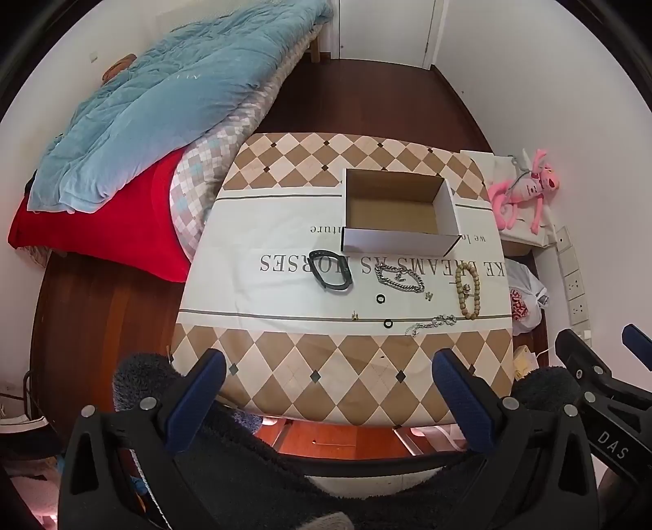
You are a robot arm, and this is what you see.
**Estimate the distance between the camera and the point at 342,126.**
Its depth is about 120.1 cm.

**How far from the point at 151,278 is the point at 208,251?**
~71.8 cm

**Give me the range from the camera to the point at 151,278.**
It's roughly 87.5 cm from the lens.

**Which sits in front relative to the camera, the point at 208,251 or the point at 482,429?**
Should be the point at 482,429.

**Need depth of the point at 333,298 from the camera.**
The camera is 37.3 cm from the point at 333,298.

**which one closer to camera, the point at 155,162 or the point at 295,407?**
It looks like the point at 295,407 is nearer.

